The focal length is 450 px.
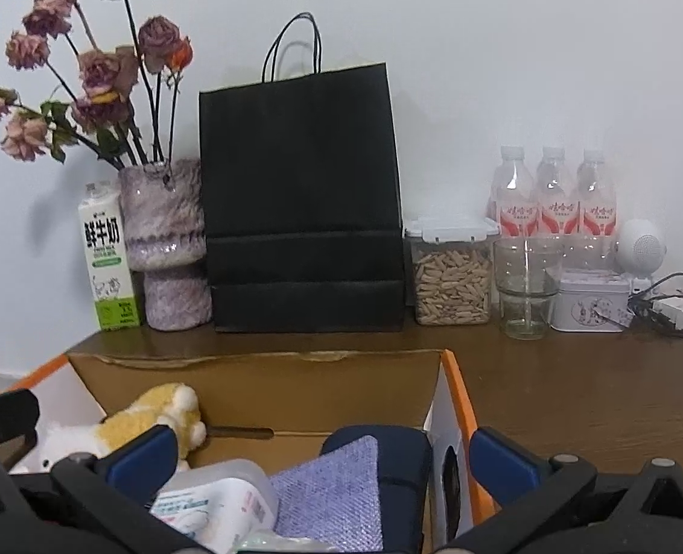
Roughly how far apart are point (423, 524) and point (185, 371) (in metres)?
0.212

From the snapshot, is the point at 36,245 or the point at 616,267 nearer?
the point at 616,267

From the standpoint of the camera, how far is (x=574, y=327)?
49.8 cm

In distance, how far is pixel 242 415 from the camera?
336 mm

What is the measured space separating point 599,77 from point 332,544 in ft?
2.218

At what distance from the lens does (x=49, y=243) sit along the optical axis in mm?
750

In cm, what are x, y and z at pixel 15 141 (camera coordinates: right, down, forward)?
(-42.1, -19.2, 45.6)

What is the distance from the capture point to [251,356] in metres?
0.324

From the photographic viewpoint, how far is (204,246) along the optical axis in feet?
1.989

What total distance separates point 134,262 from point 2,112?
0.338 meters

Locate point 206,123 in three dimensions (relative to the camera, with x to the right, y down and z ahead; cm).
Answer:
(-17.3, -20.4, 54.5)

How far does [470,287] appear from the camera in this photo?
53.8 centimetres

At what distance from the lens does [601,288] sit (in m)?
0.485

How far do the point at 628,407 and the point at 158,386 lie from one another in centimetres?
40.5

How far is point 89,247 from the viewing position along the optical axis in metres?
0.615

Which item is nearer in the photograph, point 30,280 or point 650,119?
point 650,119

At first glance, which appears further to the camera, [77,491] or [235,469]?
[235,469]

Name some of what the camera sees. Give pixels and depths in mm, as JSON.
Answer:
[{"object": "desk", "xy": [596, 400], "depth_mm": 344}]
